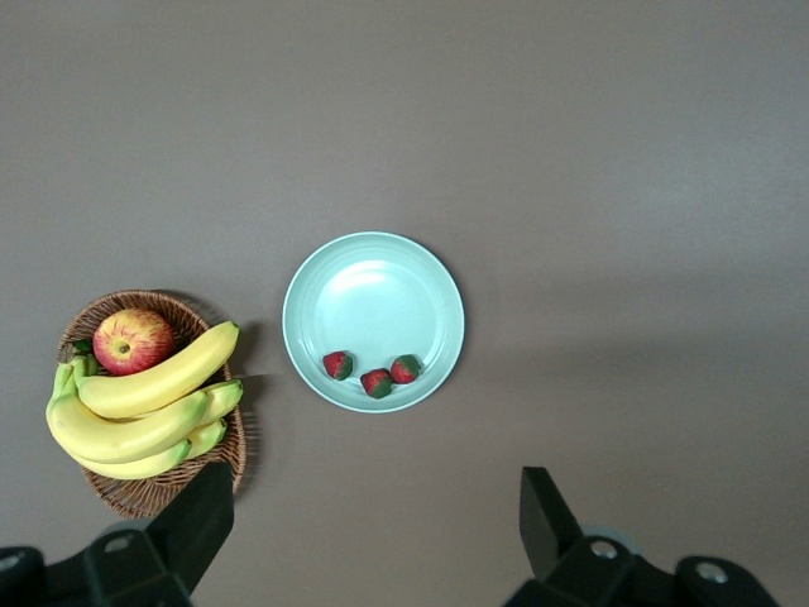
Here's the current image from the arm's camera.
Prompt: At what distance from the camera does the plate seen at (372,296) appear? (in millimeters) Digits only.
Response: 548

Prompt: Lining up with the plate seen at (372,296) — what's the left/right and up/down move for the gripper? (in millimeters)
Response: left by 31, up by 42

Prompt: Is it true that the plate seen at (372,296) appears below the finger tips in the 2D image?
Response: no

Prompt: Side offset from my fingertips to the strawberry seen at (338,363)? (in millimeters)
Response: left by 67

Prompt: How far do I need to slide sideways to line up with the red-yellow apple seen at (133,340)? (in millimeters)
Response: left by 276

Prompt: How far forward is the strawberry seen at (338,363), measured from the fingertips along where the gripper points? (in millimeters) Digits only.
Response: 373

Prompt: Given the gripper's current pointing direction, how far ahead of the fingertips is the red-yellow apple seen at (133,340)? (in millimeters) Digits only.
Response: 342

